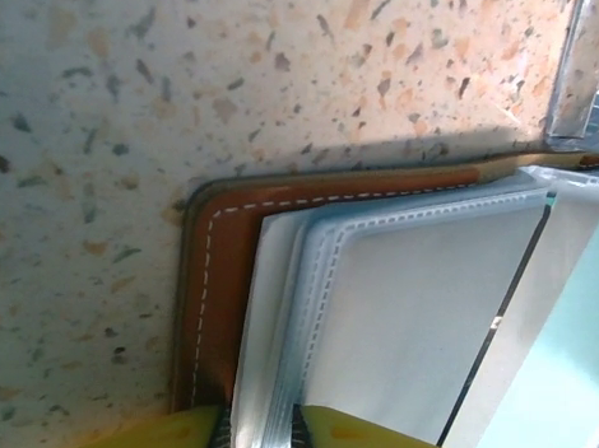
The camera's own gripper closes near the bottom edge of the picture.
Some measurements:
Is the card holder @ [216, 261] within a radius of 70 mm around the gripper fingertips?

Yes

